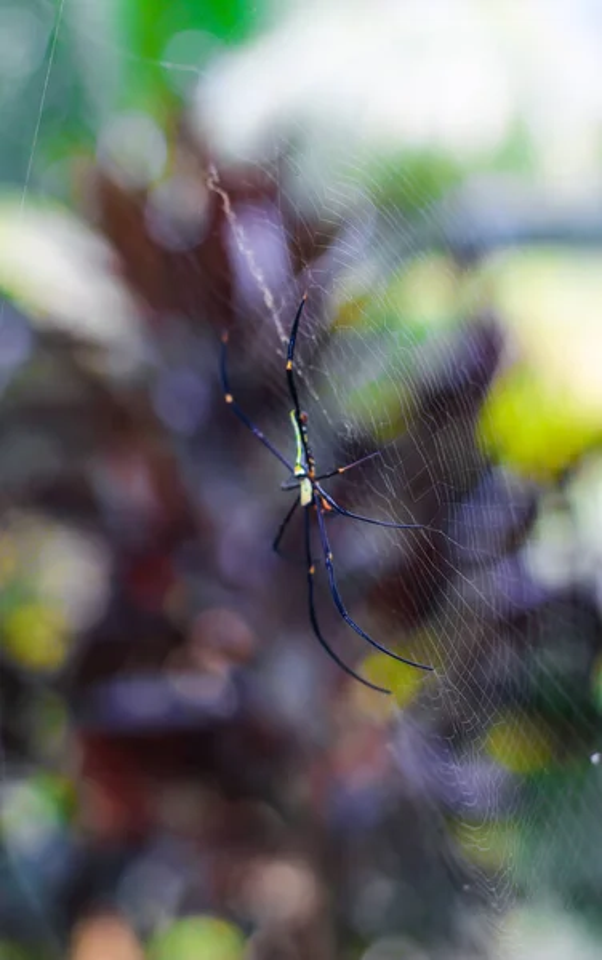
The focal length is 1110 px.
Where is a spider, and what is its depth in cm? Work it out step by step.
Pixel: (314, 503)
Opposite edges: (228, 333), (378, 692)
Apparent size = √((378 − 228)² + (692 − 333)²) = 389 px
True size ≈ 13.5 cm
Distance from the camera = focal length × true size ÷ apparent size = 1110 × 13.5 ÷ 389 = 38.5 cm
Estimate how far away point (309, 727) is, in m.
0.46
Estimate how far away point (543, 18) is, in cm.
50.2
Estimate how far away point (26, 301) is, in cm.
51.5
